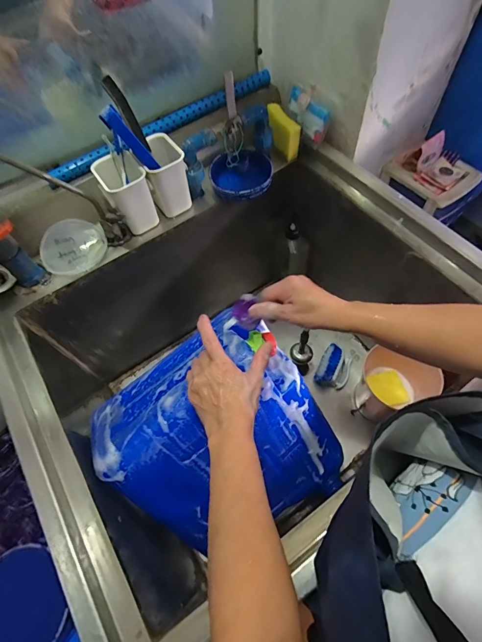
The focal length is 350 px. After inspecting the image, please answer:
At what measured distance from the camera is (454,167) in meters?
0.784

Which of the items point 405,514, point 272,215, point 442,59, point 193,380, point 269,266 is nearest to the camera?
point 405,514

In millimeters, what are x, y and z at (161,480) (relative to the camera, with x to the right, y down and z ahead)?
(-112, 226, 497)

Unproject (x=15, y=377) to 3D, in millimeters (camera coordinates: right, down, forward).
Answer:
(-339, 85, 526)

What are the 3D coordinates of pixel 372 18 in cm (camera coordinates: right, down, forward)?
(19.4, -44.7, 51.8)

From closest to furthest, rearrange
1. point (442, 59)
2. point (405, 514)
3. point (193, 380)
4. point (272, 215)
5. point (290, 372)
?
point (405, 514) → point (193, 380) → point (290, 372) → point (442, 59) → point (272, 215)

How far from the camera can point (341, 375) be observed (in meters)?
0.905

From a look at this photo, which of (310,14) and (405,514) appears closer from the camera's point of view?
(405,514)

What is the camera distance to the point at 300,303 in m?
0.452

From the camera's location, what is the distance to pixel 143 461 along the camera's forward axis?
476mm

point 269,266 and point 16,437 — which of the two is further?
point 269,266

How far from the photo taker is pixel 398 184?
2.615 feet

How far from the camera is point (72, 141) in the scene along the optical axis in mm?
647

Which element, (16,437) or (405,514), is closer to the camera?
(405,514)

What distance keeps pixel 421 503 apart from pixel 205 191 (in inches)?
25.35

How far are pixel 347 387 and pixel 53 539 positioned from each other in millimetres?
695

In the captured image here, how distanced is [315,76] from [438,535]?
2.442 ft

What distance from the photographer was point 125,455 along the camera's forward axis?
0.472 meters

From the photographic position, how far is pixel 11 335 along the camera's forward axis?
571 mm

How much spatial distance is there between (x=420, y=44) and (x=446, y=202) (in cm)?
29.6

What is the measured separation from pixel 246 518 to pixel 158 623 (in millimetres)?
224

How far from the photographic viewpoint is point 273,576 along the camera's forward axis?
29.7cm

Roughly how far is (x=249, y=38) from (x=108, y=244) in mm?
487
